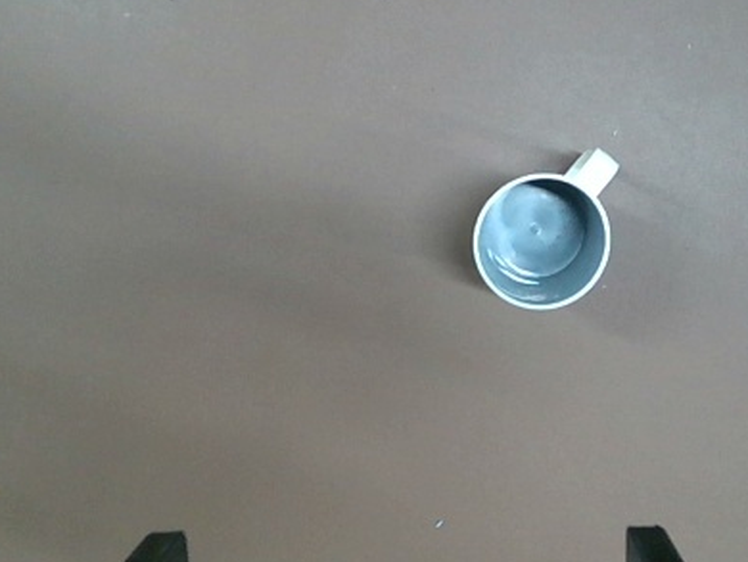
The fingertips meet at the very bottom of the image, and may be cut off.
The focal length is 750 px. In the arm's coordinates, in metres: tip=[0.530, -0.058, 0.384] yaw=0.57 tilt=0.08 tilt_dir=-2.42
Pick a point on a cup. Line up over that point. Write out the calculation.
Cup: pixel (541, 238)
Where the gripper would land: (479, 282)
Offset right in the picture ≈ 0.045 m
Offset up in the picture ≈ 0.033 m
Picture right, in the arm's axes = (cos(yaw), sin(yaw)) = (cos(0.57), sin(0.57)) = (0.842, 0.540)
Picture up, in the arm's axes = (-sin(yaw), cos(yaw)) = (-0.540, 0.842)
Move = offset right × picture right + offset up × picture up = 0.045 × (0.842, 0.540) + 0.033 × (-0.540, 0.842) = (0.020, 0.052) m
Target = tip + move = (0.530, -0.058) + (0.020, 0.052) = (0.550, -0.006) m
Distance to move = √(0.020² + 0.052²) = 0.056 m
Lined up to begin with (within 0.02 m)? 0.056 ≥ 0.02, so no
